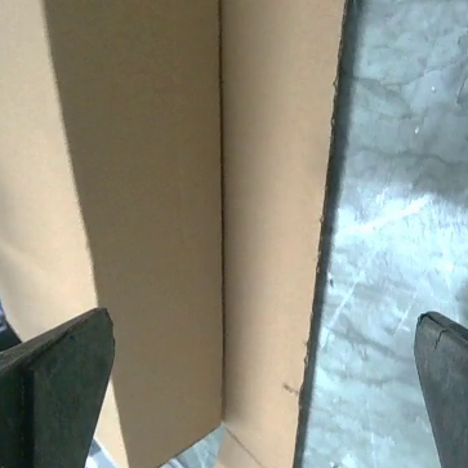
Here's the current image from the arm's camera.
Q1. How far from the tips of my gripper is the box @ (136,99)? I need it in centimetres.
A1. About 8.5 centimetres.

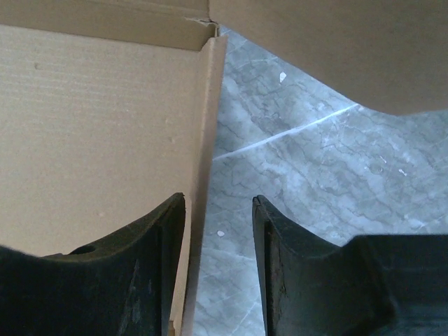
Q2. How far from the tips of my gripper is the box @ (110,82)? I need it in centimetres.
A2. About 9.3 centimetres.

